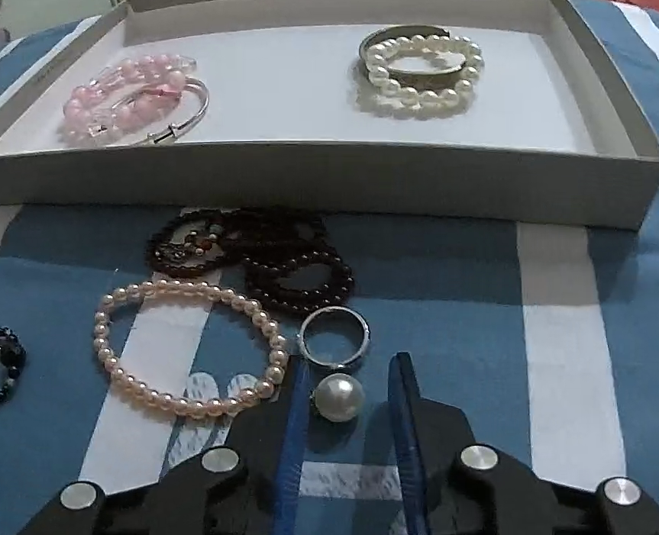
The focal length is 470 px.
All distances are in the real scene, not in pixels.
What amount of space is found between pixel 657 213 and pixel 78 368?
22.7 centimetres

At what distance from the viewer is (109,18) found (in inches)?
11.60

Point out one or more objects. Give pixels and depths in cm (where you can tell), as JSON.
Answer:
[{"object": "pink bead bracelet", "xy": [126, 92]}, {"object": "shallow grey cardboard tray", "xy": [321, 195], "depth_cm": 16.5}, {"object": "thin silver bangle", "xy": [187, 115]}, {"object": "single large white pearl", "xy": [337, 398], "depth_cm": 11.9}, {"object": "pale pink pearl bracelet", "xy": [191, 348]}, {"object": "white pearl bracelet", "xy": [424, 77]}]

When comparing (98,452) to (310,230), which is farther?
(310,230)

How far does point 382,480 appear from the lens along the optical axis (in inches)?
4.49

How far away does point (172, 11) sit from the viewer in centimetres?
30.8

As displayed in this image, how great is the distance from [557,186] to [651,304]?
53 millimetres

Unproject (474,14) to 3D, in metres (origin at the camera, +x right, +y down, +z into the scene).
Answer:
(0.095, -0.167, 0.268)

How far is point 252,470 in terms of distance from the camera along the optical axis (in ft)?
0.256

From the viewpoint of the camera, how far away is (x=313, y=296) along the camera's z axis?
0.149 meters

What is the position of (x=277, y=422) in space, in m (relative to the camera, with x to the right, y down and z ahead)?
(-0.011, 0.031, 0.091)

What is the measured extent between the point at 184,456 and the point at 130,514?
5.8cm

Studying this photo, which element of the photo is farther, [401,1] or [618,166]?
[401,1]

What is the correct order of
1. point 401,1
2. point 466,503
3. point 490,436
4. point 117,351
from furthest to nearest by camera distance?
1. point 401,1
2. point 117,351
3. point 490,436
4. point 466,503

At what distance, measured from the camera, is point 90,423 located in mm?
132

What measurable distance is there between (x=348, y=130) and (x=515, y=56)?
0.120 m

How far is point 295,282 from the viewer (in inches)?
6.10

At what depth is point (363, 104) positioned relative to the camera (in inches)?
8.59
